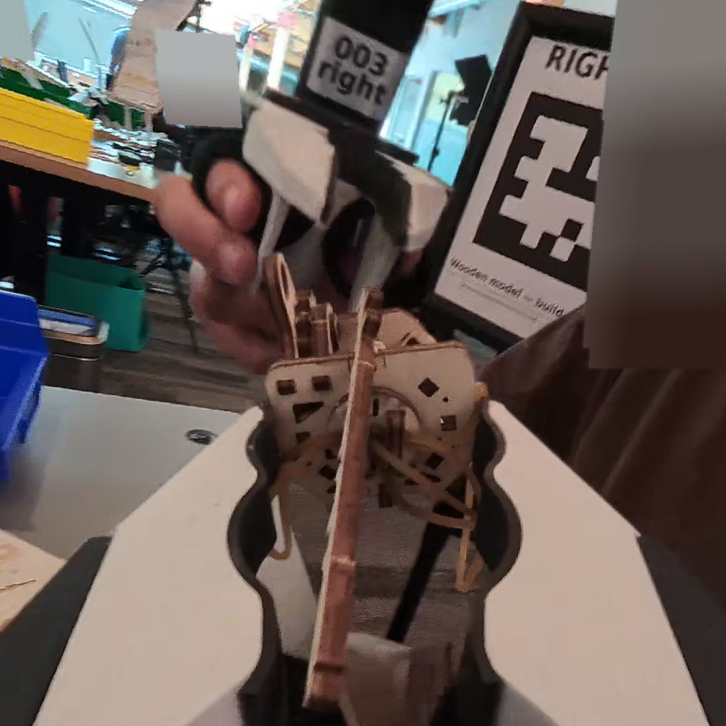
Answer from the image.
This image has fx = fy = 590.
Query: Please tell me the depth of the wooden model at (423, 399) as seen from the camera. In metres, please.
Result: 0.127 metres
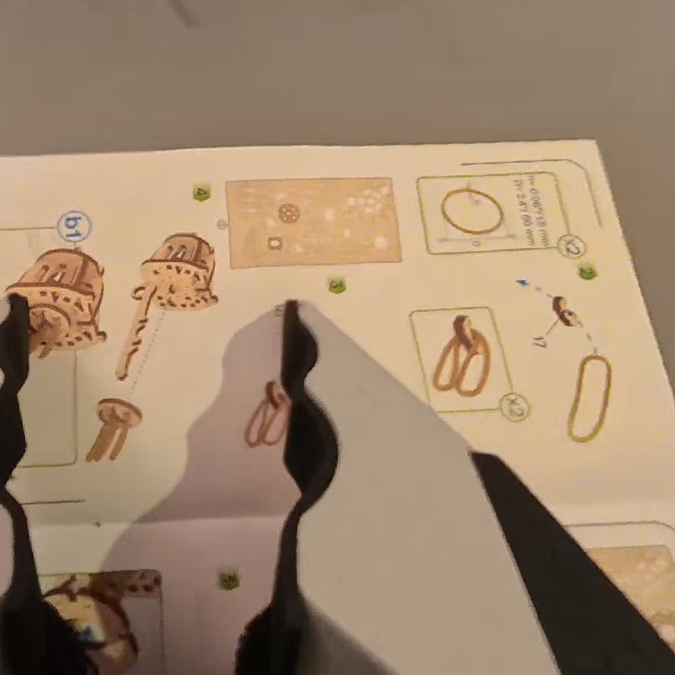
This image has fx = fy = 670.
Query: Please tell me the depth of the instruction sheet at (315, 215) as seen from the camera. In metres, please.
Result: 0.168 metres
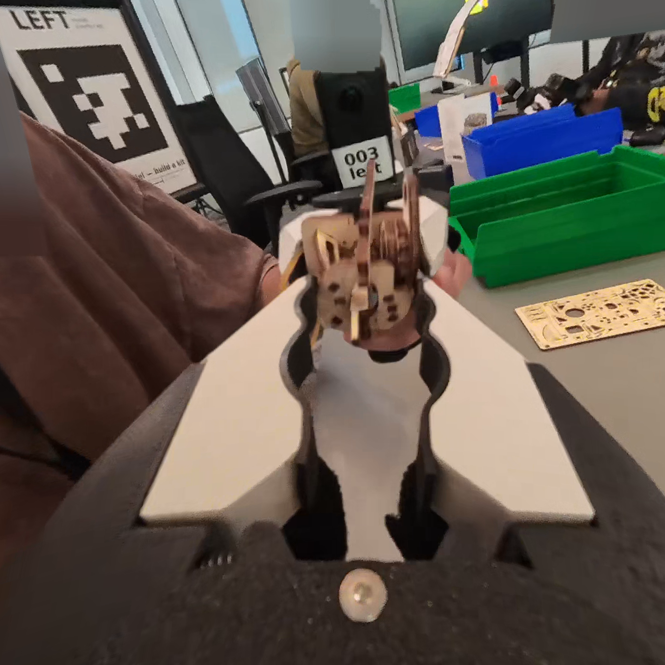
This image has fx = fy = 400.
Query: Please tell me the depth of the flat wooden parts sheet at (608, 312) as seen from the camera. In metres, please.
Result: 0.424 metres
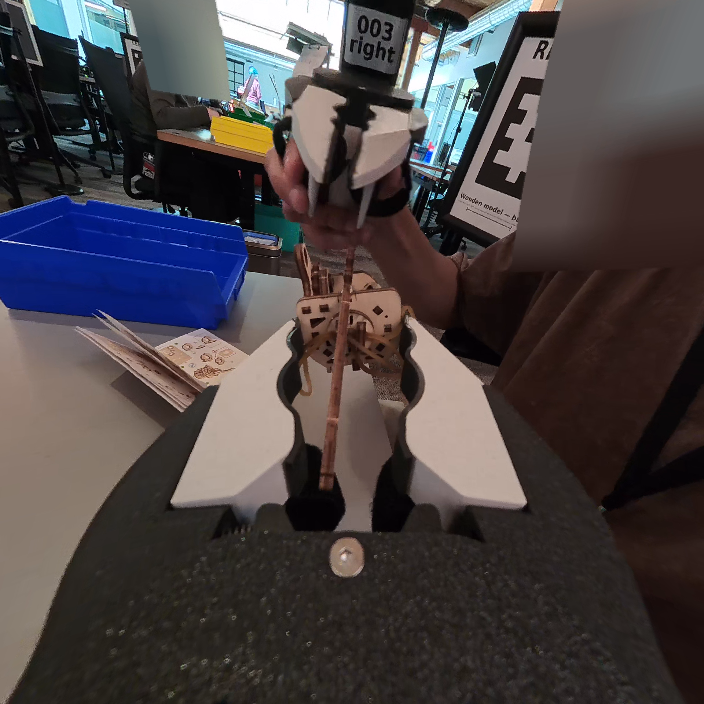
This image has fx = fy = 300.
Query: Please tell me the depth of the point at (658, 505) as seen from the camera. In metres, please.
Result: 0.199 metres
